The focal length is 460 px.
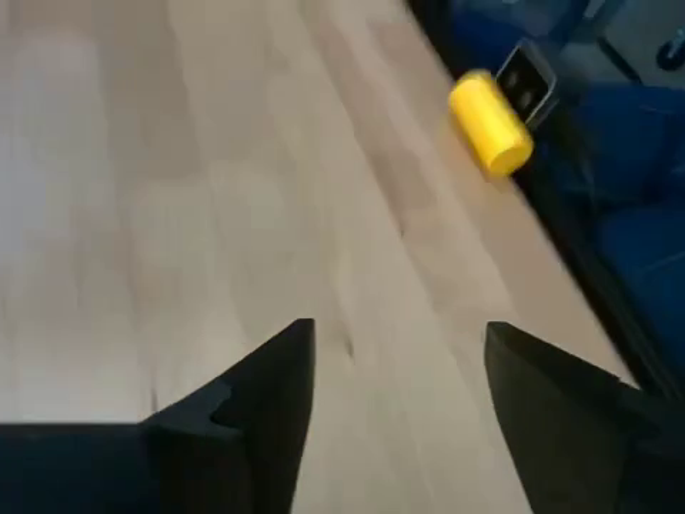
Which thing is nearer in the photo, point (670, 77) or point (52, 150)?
point (52, 150)

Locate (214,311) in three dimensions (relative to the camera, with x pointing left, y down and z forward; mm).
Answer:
(59, 26, 214)

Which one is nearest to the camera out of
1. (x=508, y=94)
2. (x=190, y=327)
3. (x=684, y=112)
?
(x=190, y=327)

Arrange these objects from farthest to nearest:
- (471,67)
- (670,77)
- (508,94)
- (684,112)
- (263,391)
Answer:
(670,77) > (684,112) > (471,67) > (508,94) > (263,391)

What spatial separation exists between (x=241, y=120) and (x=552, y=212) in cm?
19.9

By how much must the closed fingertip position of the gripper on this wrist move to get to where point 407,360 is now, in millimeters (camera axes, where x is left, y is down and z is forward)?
(-20, 29, 111)

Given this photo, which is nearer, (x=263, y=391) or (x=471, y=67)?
(x=263, y=391)

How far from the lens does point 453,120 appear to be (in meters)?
0.32

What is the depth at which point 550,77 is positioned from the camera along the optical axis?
269mm

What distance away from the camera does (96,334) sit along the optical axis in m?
0.20

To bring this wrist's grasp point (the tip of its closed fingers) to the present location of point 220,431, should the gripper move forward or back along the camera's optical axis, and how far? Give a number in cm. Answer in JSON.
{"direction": "back", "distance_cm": 5.1}

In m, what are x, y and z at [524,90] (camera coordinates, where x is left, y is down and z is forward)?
(-0.113, -0.103, 0.286)

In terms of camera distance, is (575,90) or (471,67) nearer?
(575,90)

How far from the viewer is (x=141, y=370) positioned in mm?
195

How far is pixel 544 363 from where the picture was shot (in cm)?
8.0

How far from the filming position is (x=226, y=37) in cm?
31.5

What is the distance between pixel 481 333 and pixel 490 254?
0.05 metres

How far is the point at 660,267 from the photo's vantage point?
1.631ft

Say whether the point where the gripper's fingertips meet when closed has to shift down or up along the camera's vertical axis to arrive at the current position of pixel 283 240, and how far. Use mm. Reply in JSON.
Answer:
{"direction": "up", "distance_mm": 29}

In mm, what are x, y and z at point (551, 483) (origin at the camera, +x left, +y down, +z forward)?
(-34, 37, 75)

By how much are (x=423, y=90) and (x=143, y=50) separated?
0.614 ft

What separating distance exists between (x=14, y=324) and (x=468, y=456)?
0.20 metres

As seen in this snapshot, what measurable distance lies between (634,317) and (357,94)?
8.56 inches

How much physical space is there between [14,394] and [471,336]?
20.2 centimetres

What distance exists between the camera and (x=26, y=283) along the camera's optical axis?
0.20 metres

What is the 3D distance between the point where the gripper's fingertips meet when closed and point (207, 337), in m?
0.12

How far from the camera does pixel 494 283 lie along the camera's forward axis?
25.3 centimetres
